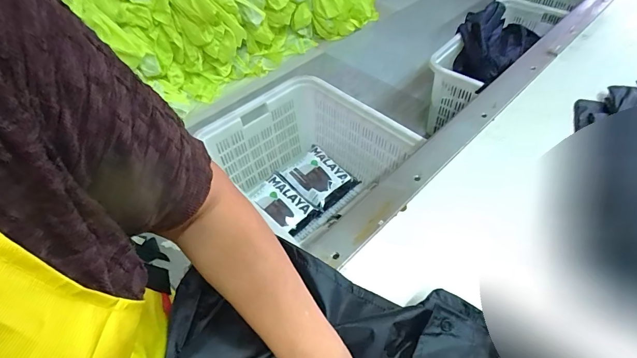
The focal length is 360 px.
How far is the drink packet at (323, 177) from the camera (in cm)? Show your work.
Opposite edges: (277, 172), (359, 182)
Physical size ≈ 35.1 cm
Apparent size = √((359 − 277)² + (182 − 172)²) = 83 px
Distance = focal length × physical size ÷ apparent size = 360 × 35.1 ÷ 83 = 152.2 cm
